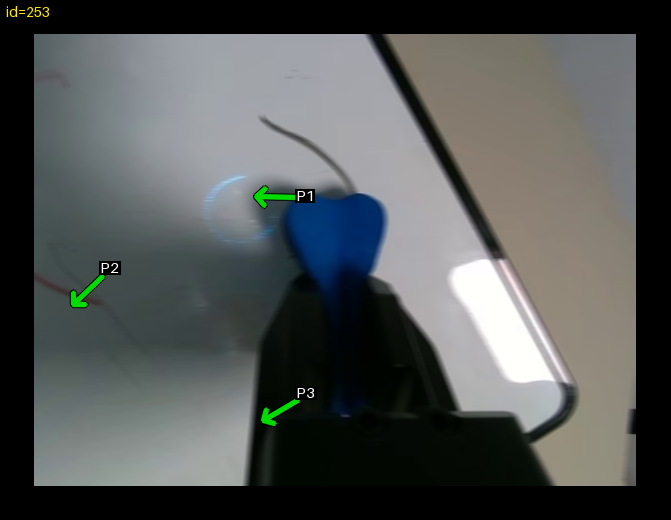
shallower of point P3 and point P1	Point P3
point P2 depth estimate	5.7 in
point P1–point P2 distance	3.3 in
